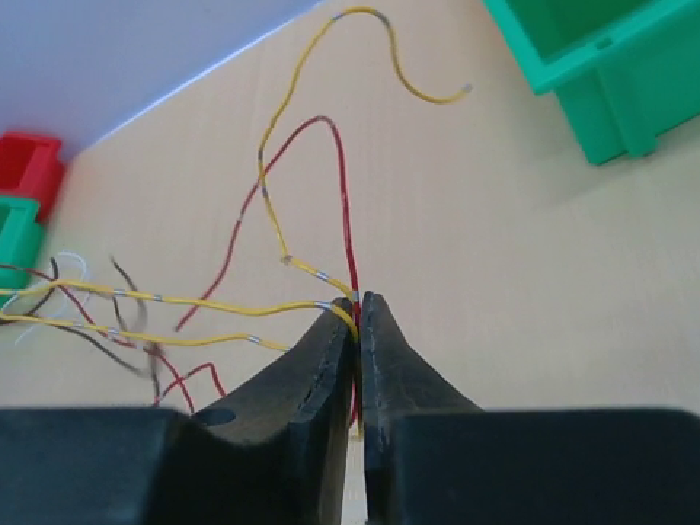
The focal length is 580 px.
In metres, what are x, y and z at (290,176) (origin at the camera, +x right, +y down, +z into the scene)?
(-0.048, -0.070, 0.466)

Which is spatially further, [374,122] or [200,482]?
[374,122]

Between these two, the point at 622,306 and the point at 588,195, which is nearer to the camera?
the point at 622,306

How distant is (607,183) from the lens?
294 millimetres

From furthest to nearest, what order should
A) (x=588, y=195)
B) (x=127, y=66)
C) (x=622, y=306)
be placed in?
(x=127, y=66)
(x=588, y=195)
(x=622, y=306)

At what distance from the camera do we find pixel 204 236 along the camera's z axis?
498 mm

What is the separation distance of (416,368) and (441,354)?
0.215 meters

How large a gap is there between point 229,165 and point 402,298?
0.875 ft

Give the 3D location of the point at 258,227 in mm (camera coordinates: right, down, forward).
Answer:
(-72, -28, 458)

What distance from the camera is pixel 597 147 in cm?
29.1

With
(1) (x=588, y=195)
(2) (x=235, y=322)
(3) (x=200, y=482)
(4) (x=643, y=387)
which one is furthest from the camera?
(2) (x=235, y=322)

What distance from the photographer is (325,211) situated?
1.376 ft

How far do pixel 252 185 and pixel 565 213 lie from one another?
280 millimetres

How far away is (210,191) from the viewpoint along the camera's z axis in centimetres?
53.1

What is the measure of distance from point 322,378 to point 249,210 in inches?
15.67

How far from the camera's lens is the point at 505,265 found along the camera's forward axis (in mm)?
308

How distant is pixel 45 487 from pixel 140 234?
0.569 metres

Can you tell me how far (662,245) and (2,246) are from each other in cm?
67.7

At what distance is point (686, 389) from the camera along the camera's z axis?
229 mm

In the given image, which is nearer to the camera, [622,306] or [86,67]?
[622,306]

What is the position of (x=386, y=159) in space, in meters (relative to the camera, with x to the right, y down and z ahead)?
(0.026, -0.074, 0.408)

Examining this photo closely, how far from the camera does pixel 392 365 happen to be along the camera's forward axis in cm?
9.6

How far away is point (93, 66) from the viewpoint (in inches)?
27.09
